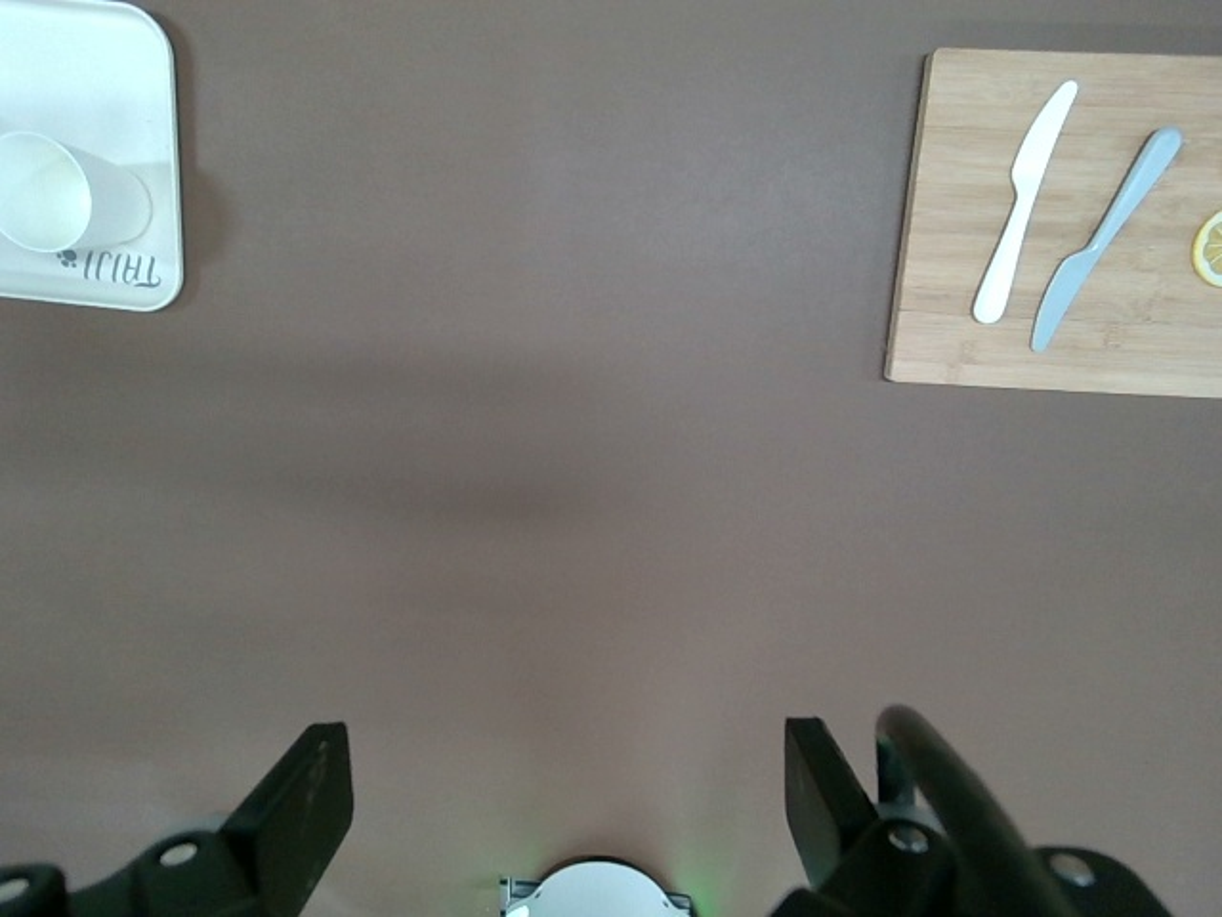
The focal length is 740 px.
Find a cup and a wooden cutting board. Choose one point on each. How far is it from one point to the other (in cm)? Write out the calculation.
Cup: at (65, 199), depth ≈ 53.3 cm
Wooden cutting board: at (1138, 333), depth ≈ 56.4 cm
Offset across the image ≈ 80.9 cm
Depth offset = 56.4 − 53.3 = 3.1 cm
Straight-line distance = √(offset across the image² + depth offset²) = √(80.9² + 3.1²) = 81.0 cm
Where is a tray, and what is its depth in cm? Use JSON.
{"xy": [86, 81], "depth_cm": 54.9}
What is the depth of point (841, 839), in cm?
11.2
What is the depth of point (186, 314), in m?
0.594
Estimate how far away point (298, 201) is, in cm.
56.9
